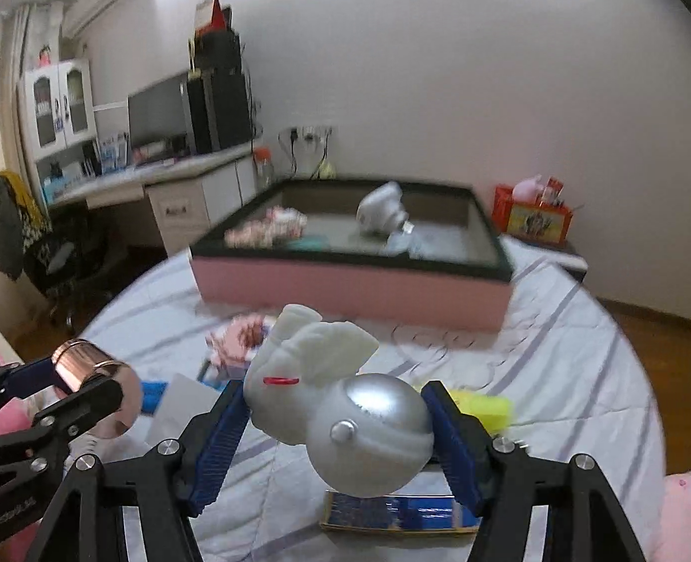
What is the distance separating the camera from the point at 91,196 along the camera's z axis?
113.2 cm

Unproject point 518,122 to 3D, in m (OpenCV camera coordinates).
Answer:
(0.747, -0.699, 1.060)

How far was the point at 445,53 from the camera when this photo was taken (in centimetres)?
99.0

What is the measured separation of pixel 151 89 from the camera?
1168mm

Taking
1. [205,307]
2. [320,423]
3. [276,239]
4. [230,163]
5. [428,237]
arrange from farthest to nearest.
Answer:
[230,163], [428,237], [276,239], [205,307], [320,423]

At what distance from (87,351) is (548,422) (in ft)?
0.901

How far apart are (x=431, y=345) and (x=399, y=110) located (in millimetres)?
1251

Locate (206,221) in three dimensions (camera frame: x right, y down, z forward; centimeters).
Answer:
(-52.5, -23.6, 108.0)

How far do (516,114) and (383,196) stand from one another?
1.160 m

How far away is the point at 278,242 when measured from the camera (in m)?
0.342

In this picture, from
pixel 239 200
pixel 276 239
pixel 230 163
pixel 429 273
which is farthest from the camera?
pixel 239 200

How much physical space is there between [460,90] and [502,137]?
0.872 feet

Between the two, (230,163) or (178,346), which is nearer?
(178,346)

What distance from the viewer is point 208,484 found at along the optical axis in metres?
0.062

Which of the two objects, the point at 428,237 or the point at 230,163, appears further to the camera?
the point at 230,163

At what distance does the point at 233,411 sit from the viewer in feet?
0.288

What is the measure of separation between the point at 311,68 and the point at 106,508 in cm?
150.7

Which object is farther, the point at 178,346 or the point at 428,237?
the point at 428,237

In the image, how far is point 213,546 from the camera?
9.8 cm

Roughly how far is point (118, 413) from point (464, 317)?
243 mm

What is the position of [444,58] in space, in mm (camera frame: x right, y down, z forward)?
(419, -941, 1004)

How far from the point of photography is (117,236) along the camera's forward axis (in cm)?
197.2

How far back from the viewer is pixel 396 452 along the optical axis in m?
0.077
